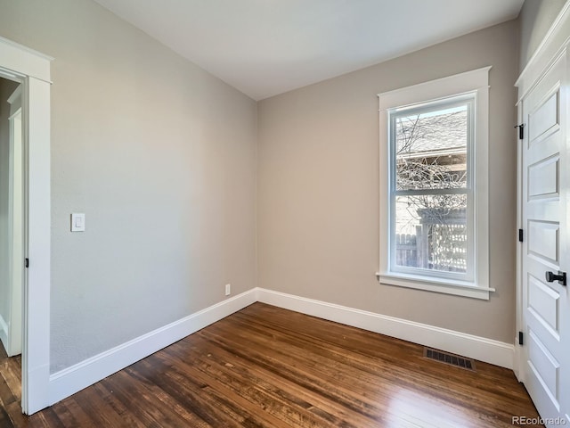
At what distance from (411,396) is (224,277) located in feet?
6.96

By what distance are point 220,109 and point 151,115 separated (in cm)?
89

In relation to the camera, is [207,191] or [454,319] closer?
[454,319]

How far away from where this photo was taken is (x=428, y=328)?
7.52 feet

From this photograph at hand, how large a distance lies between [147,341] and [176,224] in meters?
1.07

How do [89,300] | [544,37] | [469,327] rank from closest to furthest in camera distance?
1. [544,37]
2. [89,300]
3. [469,327]

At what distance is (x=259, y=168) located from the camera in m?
3.43

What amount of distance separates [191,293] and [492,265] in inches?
112

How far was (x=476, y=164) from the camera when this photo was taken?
210cm

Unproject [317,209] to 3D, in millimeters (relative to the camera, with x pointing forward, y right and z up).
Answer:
(2963, 399, 60)

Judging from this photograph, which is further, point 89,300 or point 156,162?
point 156,162

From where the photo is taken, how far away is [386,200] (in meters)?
2.51

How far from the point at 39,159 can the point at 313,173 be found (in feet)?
7.89

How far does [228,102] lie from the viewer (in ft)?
9.80

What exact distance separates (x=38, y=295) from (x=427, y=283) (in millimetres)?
3044

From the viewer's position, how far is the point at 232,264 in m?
3.07

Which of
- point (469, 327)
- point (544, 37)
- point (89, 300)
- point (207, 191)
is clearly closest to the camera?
point (544, 37)

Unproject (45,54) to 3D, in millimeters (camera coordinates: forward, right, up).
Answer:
(1562, -1549, 1030)

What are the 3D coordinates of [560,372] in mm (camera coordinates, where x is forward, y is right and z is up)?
(1281, 1464, -840)

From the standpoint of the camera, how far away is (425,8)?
6.03ft

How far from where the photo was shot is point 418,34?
2.11m

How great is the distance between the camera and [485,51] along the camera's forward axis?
2051 mm

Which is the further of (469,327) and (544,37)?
(469,327)
